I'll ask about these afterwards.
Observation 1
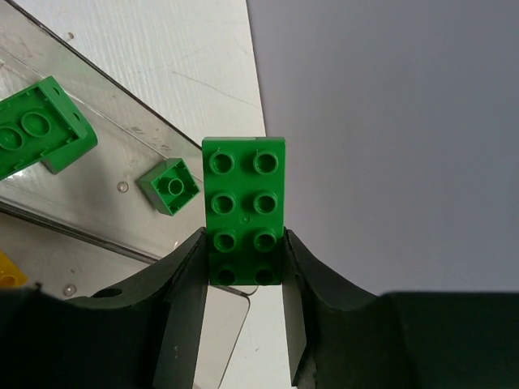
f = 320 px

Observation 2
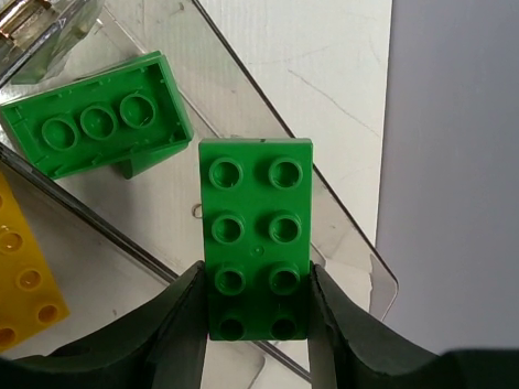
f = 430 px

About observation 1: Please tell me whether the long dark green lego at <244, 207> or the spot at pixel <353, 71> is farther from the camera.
spot at pixel <353, 71>

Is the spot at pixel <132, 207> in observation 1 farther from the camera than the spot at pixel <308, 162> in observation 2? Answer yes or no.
Yes

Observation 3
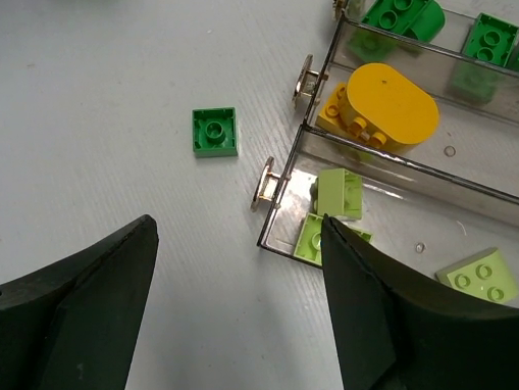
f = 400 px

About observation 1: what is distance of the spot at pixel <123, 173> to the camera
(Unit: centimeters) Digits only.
23.2

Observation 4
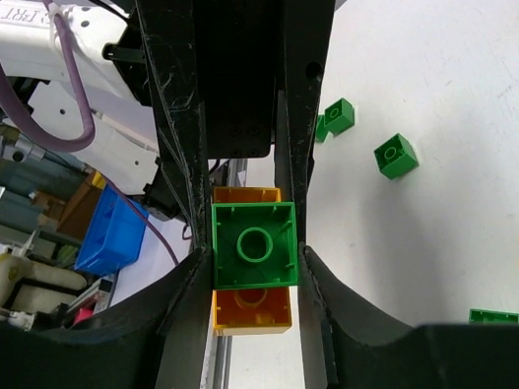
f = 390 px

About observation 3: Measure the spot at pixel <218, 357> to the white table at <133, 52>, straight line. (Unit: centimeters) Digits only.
25.0

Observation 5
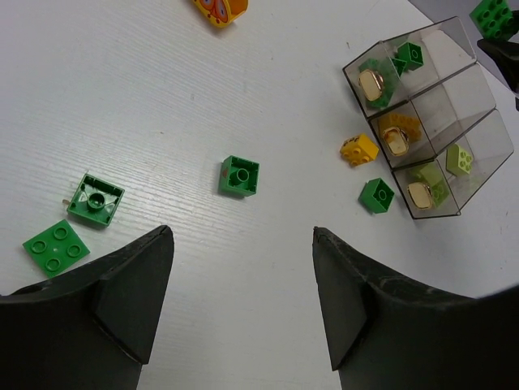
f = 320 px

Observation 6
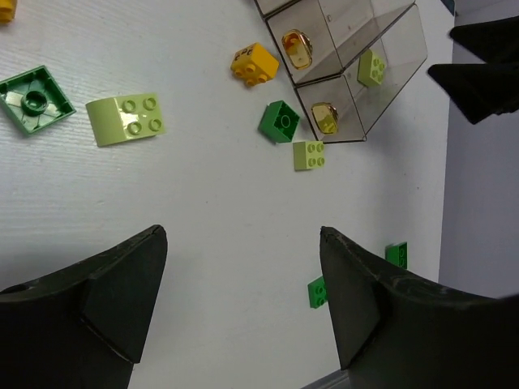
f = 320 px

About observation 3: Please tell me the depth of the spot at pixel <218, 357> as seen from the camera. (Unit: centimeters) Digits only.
28.8

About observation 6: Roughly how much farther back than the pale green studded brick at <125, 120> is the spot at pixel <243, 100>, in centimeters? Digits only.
9.2

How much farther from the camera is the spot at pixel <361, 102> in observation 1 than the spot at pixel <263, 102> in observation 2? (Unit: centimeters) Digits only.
8.8

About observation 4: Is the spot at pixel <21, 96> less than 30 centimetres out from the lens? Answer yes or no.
No

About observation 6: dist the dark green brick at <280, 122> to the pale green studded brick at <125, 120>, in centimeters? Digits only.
15.8

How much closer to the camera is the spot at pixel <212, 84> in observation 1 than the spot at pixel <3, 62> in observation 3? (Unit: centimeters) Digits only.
4.6

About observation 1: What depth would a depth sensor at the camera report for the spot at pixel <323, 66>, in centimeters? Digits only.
27.4

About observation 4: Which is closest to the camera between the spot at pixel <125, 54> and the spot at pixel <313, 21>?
spot at pixel <313, 21>

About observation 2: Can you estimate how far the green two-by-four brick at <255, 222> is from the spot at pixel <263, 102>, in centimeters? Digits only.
6.5

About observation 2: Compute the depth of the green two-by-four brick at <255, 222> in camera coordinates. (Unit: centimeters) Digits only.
12.7

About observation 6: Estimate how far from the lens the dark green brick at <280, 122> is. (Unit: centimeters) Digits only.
33.0

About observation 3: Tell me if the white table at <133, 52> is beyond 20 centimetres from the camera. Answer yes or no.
Yes

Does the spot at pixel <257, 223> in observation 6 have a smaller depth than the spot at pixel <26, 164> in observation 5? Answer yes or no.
No

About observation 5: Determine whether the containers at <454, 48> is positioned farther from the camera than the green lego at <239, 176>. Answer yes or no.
Yes

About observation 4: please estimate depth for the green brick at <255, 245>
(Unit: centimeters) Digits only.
14.7

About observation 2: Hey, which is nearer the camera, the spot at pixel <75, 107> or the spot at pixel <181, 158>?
spot at pixel <75, 107>

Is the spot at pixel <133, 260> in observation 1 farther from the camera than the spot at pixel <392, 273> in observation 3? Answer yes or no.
Yes

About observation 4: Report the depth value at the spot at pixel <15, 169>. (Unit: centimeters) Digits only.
451.2

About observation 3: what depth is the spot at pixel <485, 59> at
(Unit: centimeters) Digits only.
30.8

